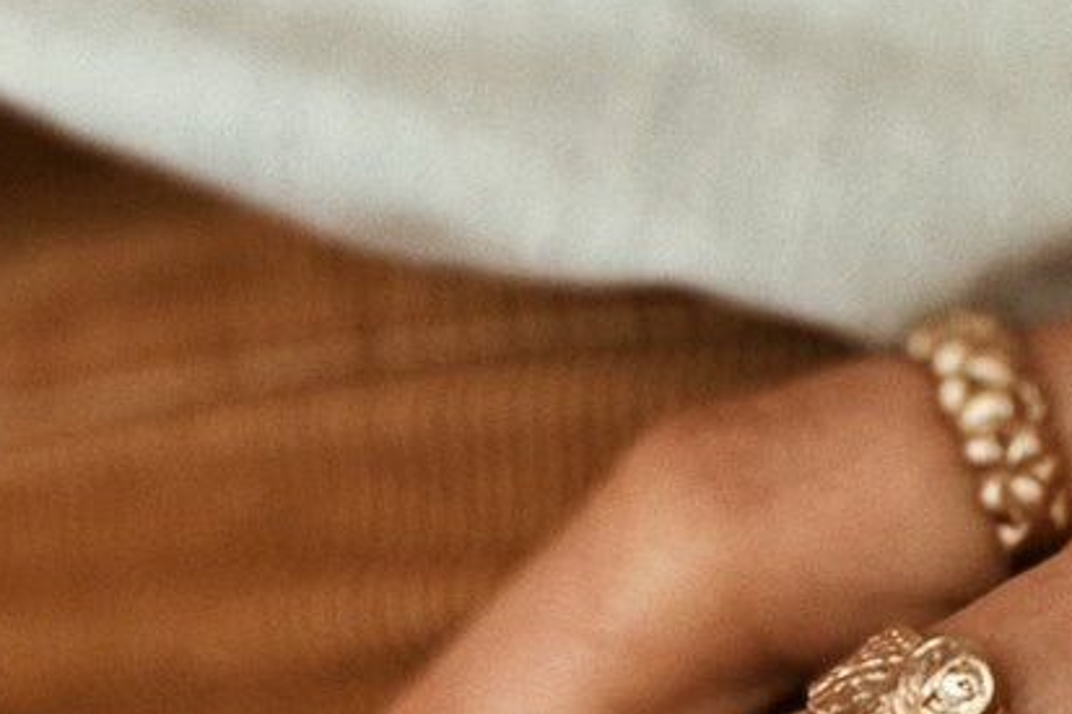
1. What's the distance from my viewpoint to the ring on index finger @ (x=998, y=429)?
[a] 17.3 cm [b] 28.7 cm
[b] 28.7 cm
